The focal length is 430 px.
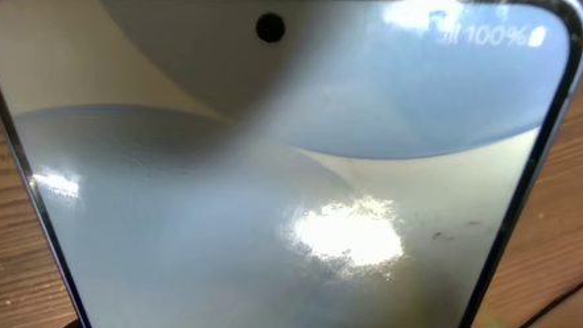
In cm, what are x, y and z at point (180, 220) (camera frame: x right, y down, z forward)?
(-1.7, 0.9, 6.5)

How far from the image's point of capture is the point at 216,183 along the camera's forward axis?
2.42 inches

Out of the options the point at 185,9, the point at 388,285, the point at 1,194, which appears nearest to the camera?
the point at 185,9

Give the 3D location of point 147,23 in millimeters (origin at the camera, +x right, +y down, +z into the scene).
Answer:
(-17, -17, 52)

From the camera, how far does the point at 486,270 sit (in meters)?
0.071

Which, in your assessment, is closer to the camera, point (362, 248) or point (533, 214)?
point (362, 248)

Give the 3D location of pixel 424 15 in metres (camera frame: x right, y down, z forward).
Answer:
(0.016, -0.017, 0.052)

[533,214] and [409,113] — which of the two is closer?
[409,113]

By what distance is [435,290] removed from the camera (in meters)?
0.074

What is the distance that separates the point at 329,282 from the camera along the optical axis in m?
0.072

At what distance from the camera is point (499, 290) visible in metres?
0.282

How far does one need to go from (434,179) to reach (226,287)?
0.125 feet

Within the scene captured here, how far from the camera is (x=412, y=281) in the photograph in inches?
2.86

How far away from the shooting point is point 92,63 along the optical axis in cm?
5.4

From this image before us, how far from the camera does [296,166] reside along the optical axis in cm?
6.1

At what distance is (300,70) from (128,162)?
27 mm

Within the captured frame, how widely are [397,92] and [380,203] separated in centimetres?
1.7

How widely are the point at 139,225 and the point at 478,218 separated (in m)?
0.052

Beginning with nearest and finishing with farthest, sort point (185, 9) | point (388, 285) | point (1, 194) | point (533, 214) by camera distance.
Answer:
point (185, 9) < point (388, 285) < point (1, 194) < point (533, 214)

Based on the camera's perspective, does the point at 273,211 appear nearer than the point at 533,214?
Yes

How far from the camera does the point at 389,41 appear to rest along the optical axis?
0.053 m
